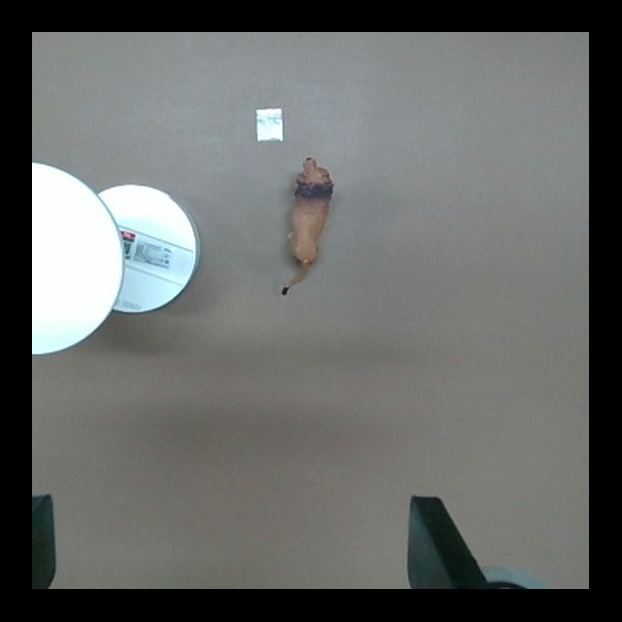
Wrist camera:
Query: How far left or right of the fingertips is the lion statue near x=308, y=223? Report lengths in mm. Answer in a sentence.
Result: That's 42 mm right.
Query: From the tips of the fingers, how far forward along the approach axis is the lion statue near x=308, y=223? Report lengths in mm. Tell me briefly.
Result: Something like 379 mm.
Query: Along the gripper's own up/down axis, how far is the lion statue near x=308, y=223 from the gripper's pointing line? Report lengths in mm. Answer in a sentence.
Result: Nudge it 81 mm up.
